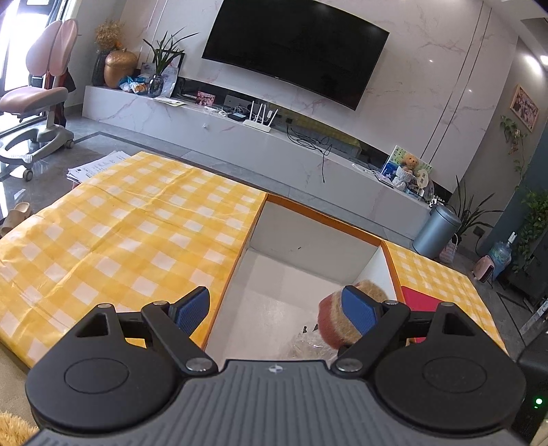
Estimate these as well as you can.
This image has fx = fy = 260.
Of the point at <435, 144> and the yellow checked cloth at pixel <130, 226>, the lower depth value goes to the yellow checked cloth at pixel <130, 226>.
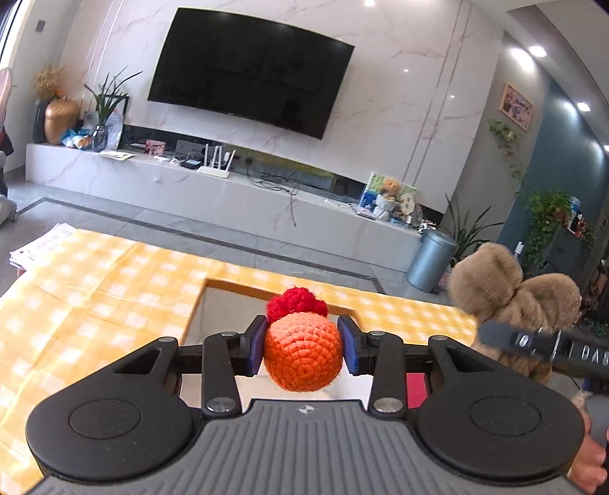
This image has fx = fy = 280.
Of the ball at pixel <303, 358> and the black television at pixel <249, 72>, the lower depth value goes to the ball.
